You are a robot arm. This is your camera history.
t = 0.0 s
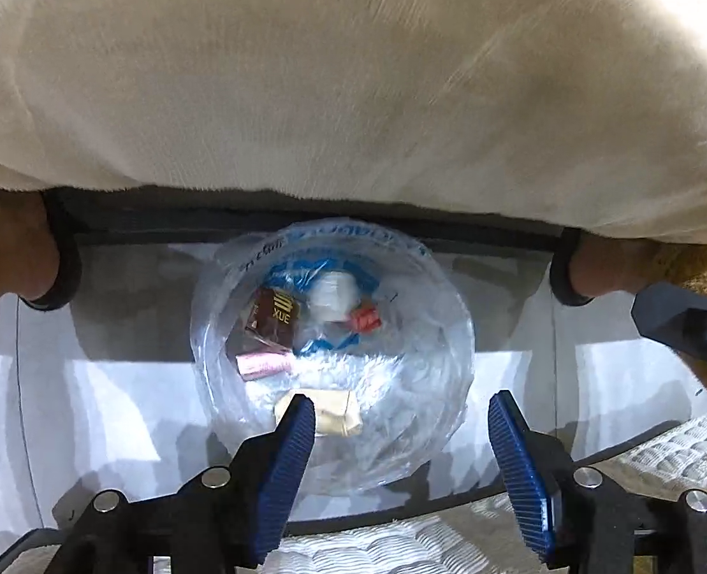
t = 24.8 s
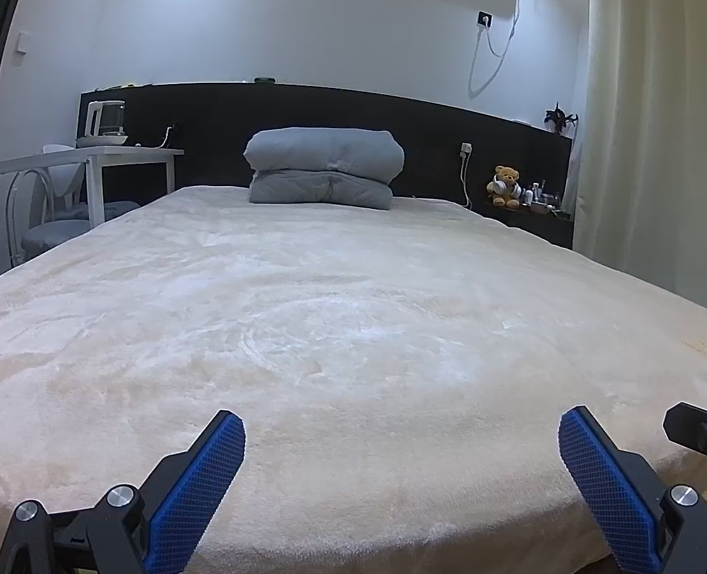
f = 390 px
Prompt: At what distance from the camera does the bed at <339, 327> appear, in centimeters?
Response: 44.5 cm

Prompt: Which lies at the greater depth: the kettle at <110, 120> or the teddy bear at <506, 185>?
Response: The teddy bear

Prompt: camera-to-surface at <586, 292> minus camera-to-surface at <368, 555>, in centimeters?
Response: 45.5 cm

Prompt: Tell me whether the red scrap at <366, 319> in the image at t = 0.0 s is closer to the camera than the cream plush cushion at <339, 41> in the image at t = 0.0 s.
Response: No

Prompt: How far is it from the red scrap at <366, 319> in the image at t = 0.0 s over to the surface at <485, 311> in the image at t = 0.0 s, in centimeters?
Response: 18.0 cm

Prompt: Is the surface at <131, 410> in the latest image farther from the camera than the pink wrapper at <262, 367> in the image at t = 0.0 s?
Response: No

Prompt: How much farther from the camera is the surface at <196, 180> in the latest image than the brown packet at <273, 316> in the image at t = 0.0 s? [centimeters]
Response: 153.9 cm

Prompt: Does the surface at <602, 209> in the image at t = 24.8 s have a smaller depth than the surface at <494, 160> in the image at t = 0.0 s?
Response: No

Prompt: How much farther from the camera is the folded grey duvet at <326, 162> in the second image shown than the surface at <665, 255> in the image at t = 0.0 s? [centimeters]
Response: 133.4 cm

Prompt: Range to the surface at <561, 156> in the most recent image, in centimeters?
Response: 227.4 cm

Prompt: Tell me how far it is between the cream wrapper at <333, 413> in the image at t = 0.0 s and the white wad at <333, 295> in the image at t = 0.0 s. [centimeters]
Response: 13.3 cm

